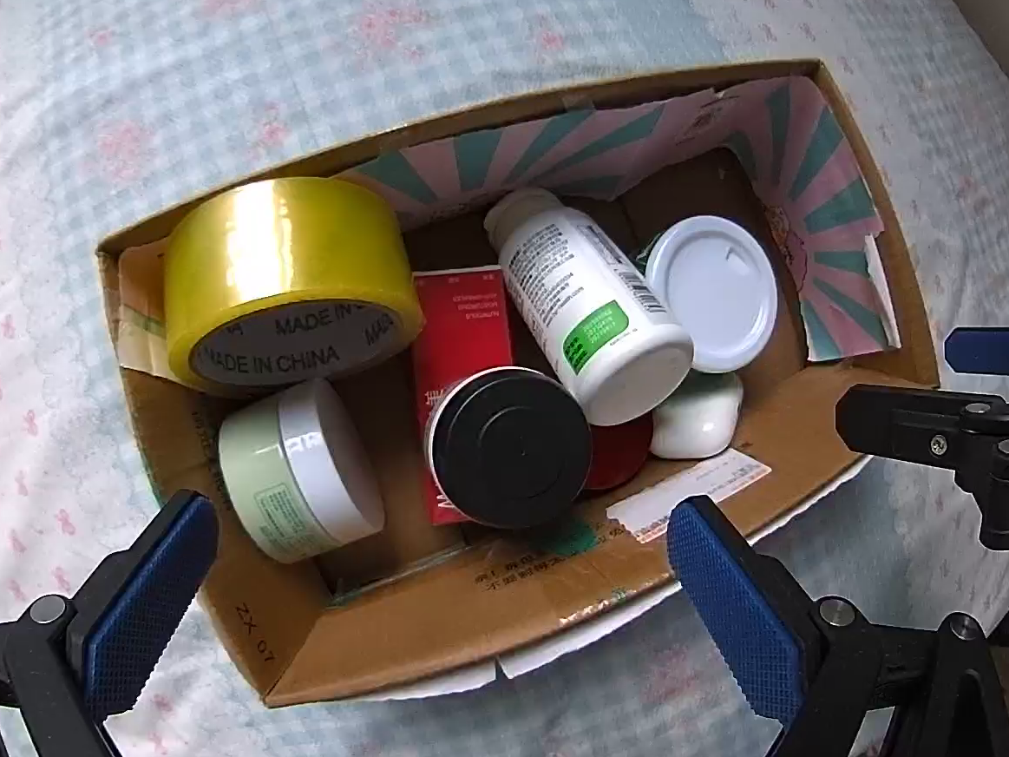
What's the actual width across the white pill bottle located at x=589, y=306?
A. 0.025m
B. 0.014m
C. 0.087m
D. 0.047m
D
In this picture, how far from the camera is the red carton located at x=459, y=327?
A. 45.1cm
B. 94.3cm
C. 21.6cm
C
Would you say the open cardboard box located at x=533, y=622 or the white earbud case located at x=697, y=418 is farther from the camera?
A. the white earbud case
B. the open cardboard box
A
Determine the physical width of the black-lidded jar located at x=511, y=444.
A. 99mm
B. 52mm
B
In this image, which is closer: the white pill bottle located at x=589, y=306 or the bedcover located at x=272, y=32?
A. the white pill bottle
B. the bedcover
A
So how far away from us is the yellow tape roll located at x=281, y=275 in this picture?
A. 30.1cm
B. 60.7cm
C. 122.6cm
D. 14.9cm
D
